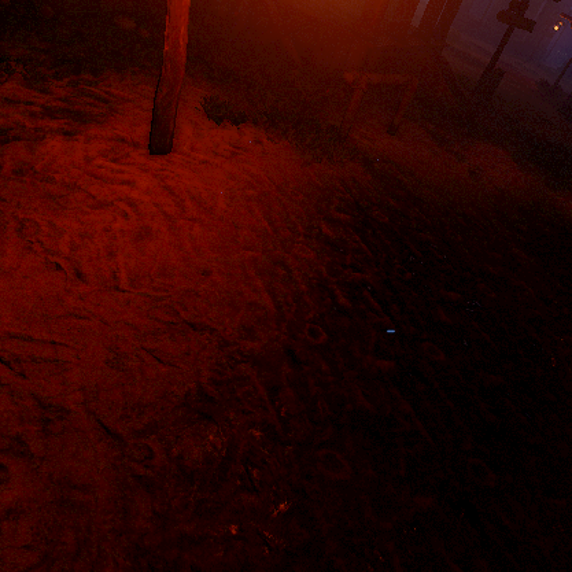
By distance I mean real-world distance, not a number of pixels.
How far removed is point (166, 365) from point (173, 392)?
190 millimetres

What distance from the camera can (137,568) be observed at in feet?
6.05

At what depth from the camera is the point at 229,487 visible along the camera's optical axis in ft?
7.13

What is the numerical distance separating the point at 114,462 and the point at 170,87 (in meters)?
3.16

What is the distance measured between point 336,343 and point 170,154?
258 cm

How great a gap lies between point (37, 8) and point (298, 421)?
5510 mm

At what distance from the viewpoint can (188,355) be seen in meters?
2.71

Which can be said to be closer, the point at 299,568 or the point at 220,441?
the point at 299,568

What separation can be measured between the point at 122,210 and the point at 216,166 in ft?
4.27

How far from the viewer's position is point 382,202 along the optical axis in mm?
5155

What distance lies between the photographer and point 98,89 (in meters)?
5.01

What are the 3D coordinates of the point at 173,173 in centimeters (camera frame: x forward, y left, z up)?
(418, 100, 102)

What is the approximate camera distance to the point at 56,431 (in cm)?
219

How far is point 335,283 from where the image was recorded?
12.1ft

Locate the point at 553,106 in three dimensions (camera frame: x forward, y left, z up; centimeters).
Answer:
(1743, -1132, 759)

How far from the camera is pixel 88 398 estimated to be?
2348 mm

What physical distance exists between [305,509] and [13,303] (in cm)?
196

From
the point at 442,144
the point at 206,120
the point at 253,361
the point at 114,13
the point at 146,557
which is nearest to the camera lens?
the point at 146,557

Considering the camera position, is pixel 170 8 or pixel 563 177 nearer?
pixel 170 8

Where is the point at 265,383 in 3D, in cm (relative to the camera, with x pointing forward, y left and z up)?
(270, 11, -60)

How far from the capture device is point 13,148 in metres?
3.76

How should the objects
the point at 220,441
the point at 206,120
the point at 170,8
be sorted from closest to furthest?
the point at 220,441, the point at 170,8, the point at 206,120

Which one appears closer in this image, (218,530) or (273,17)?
(218,530)
